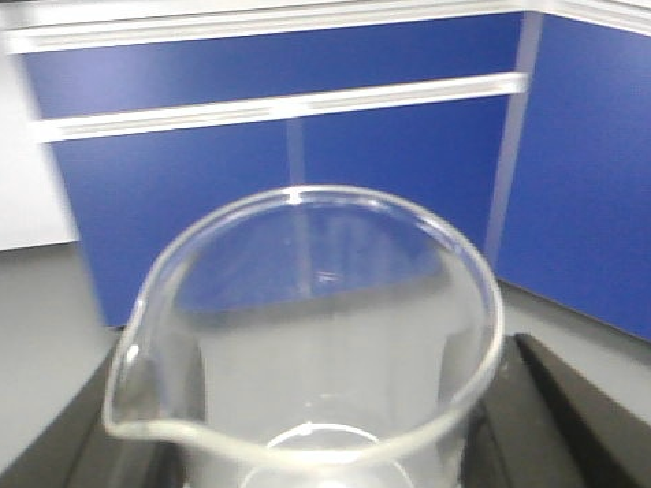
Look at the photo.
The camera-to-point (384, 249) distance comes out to 118 millimetres.
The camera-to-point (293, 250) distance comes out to 121 millimetres.
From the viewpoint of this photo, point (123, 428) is 85 millimetres away.
